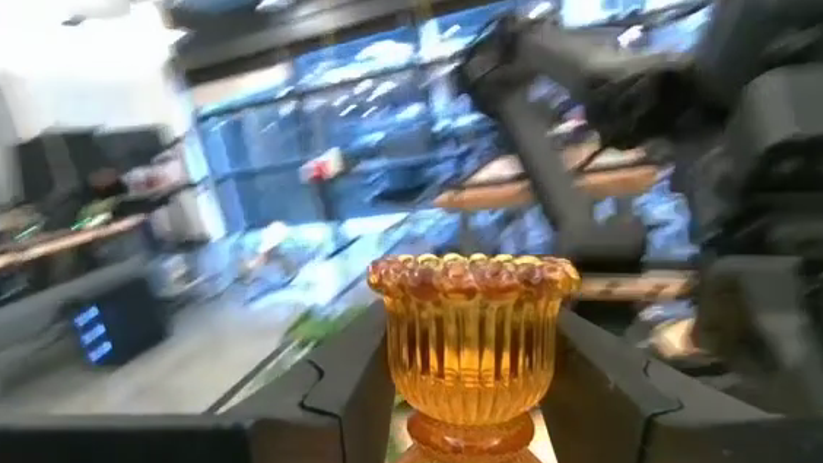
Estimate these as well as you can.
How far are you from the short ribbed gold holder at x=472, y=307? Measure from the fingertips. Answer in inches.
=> That's about 1.1 inches.
